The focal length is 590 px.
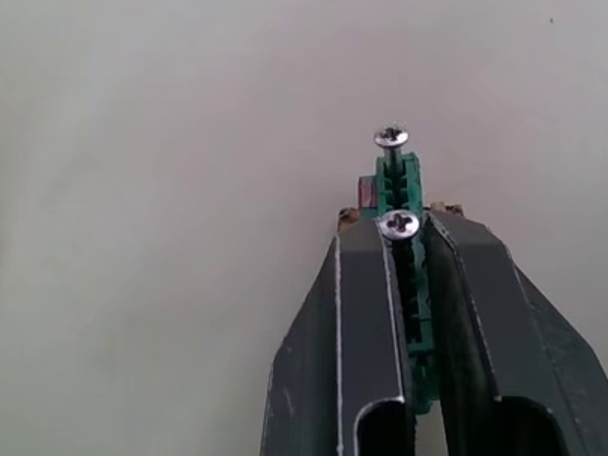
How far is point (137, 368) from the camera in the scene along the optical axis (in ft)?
0.373

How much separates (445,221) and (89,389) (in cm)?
7.4

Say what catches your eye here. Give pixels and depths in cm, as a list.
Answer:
- small green screw holder (397,189): 10.2 cm

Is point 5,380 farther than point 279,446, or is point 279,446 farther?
point 5,380

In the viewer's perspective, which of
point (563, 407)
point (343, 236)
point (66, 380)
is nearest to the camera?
point (563, 407)

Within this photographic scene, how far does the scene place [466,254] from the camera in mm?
74

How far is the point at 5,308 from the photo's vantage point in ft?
0.405

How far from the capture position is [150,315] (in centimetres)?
11.7

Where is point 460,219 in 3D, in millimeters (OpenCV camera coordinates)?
(24, -1, 88)

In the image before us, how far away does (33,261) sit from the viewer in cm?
12.6

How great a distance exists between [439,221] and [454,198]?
27mm

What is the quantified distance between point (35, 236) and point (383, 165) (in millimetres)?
76

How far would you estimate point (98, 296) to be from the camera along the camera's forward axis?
0.121 m

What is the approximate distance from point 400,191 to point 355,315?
39 millimetres

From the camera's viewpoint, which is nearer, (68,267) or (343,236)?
(343,236)

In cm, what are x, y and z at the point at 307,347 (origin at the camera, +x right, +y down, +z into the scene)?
(0.0, 1.4, 6.8)

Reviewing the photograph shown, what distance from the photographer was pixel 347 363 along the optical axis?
6.3 cm

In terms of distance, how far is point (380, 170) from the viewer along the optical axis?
4.06 inches
